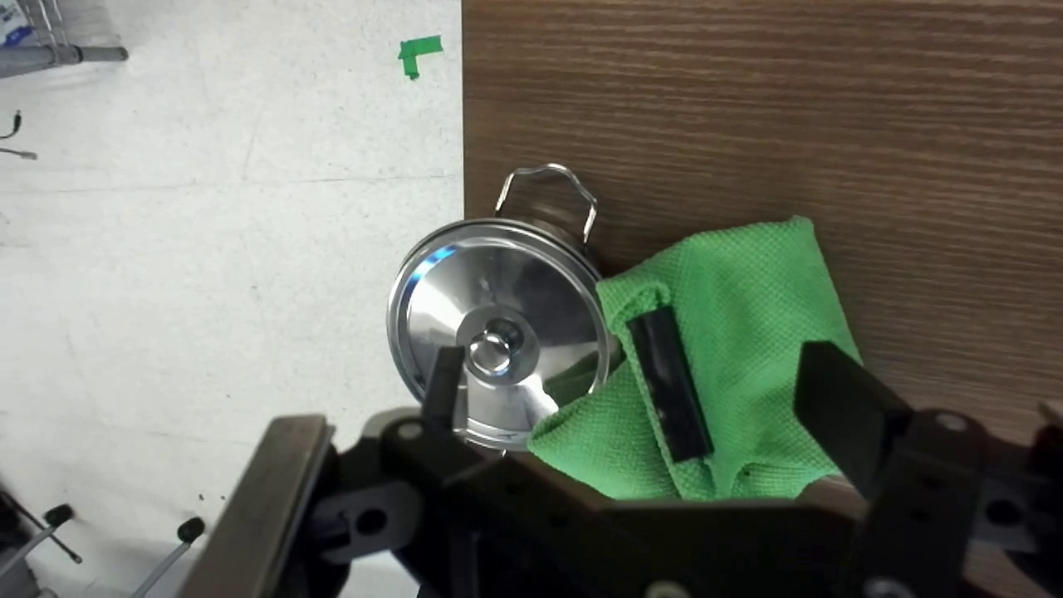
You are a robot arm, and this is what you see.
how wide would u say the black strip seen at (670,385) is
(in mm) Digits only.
16
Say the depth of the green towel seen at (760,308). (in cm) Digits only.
21
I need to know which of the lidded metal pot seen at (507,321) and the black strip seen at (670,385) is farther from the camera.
lidded metal pot
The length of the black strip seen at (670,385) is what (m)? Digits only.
0.05
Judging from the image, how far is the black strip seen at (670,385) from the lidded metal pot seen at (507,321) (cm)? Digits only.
8
